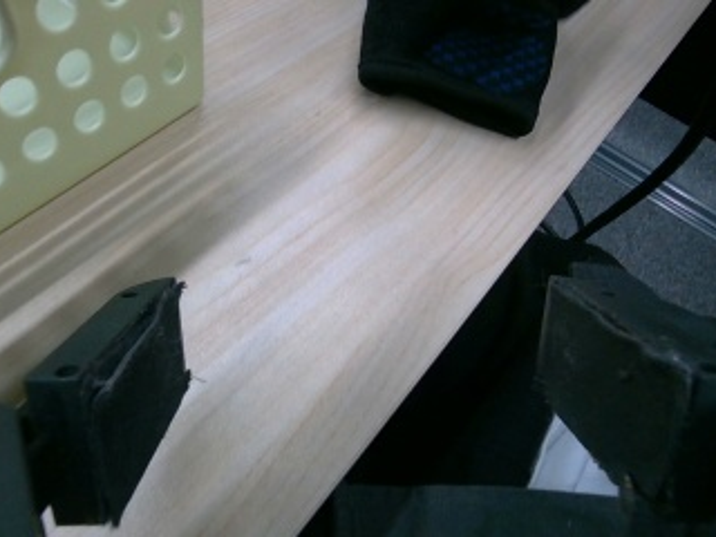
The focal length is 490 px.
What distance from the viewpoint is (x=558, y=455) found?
0.22 m

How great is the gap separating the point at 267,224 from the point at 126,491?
0.09m

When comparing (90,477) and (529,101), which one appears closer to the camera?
(90,477)

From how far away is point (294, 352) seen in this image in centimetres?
12.9

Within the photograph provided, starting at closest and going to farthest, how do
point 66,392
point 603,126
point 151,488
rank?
point 66,392
point 151,488
point 603,126

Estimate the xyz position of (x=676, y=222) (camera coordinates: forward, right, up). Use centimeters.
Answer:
(134.2, 84.3, 12.2)

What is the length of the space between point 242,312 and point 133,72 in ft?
0.24

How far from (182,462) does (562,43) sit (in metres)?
0.24

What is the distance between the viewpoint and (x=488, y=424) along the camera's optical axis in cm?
21.7

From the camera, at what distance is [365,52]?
0.18m

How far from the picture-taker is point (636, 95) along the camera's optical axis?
223 mm

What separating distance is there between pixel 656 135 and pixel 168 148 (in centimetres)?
172.0

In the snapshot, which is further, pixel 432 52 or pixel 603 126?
pixel 603 126

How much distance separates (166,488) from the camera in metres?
0.11

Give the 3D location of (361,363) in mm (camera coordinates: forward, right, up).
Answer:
(132, 1, -26)

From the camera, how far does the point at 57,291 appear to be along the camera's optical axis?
12.3 cm

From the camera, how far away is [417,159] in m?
0.18
